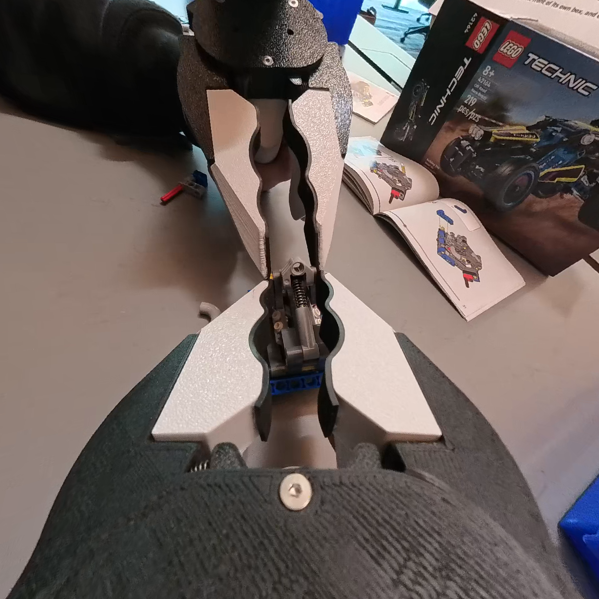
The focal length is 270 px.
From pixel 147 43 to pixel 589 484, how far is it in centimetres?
44.6

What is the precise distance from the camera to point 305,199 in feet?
0.516

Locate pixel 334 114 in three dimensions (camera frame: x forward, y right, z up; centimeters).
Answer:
(15.6, 2.0, 10.5)

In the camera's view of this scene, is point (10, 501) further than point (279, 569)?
Yes

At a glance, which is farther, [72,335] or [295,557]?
[72,335]

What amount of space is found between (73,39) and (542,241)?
1.484 ft

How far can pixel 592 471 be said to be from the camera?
18.4 cm

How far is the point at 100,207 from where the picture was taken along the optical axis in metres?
0.207

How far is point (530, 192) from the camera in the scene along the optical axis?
270mm

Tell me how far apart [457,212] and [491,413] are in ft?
0.658

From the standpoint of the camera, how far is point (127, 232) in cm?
20.1

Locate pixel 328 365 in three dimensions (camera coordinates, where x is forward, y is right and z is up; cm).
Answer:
(8.0, 0.8, -1.9)

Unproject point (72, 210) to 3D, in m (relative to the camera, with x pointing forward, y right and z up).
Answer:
(0.199, -0.168, 0.066)

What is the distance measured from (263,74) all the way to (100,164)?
17.1 cm

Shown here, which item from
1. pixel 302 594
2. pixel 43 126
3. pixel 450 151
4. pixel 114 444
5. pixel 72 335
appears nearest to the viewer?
pixel 302 594

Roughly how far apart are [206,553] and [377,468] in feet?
0.113

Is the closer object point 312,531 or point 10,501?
point 312,531

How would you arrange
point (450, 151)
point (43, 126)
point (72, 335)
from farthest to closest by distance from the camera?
point (450, 151)
point (43, 126)
point (72, 335)

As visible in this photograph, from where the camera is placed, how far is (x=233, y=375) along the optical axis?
0.077 metres

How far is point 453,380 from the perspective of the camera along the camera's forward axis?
19.8 centimetres

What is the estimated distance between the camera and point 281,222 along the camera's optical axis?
245mm

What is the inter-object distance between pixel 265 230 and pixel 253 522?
0.397 ft

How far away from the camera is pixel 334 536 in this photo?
4.4 cm
